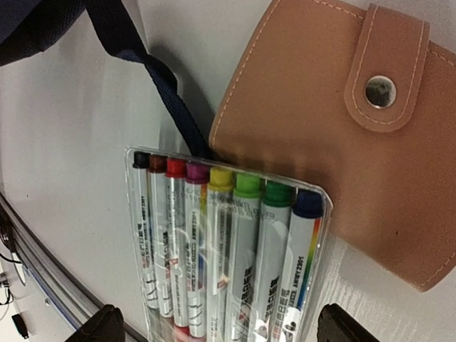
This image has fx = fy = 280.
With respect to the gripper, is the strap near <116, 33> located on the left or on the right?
left

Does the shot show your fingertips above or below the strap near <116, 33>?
below

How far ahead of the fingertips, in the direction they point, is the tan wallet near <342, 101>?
roughly 0.020 metres

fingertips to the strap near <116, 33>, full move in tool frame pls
left: 0.068 metres; up: 0.106 metres; forward: 0.107 metres

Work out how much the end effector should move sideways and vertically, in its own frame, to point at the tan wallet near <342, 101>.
right: 0.034 metres; up: 0.075 metres

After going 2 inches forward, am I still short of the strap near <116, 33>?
yep

